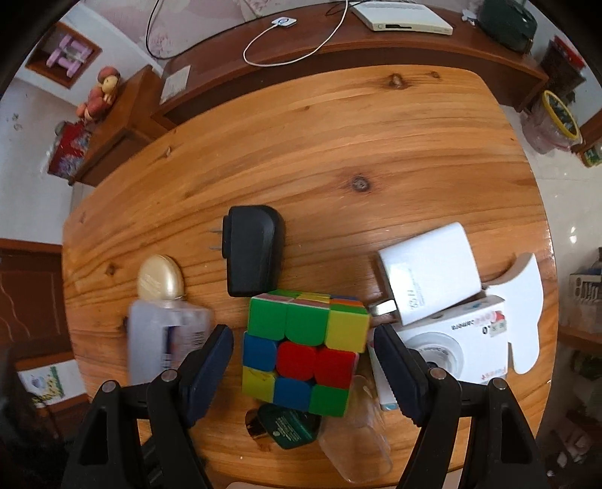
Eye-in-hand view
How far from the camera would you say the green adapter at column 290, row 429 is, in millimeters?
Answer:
About 109 mm.
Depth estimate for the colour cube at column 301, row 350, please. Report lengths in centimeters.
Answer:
About 9.3 cm.
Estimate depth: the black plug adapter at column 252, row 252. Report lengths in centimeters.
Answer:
About 13.1 cm.
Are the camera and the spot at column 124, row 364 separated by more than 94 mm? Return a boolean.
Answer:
True
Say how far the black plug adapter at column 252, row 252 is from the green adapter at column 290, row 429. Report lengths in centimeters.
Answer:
About 10.6 cm.
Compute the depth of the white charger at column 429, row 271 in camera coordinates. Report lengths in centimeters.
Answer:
About 10.9 cm.
